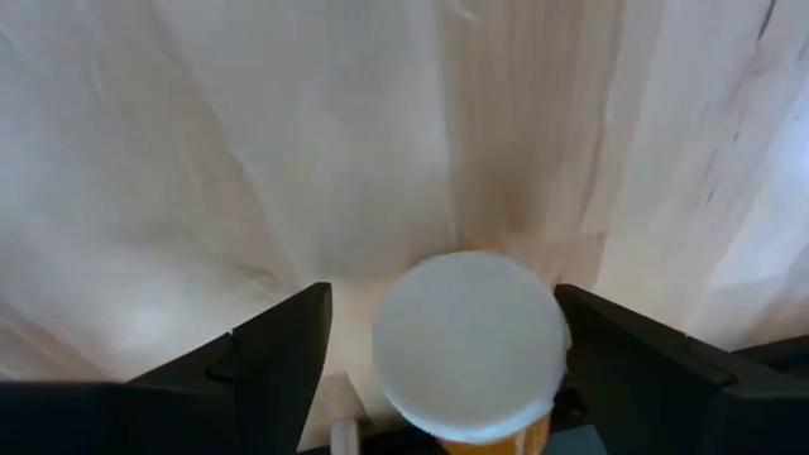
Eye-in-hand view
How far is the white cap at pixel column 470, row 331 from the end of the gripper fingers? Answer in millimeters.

23 mm

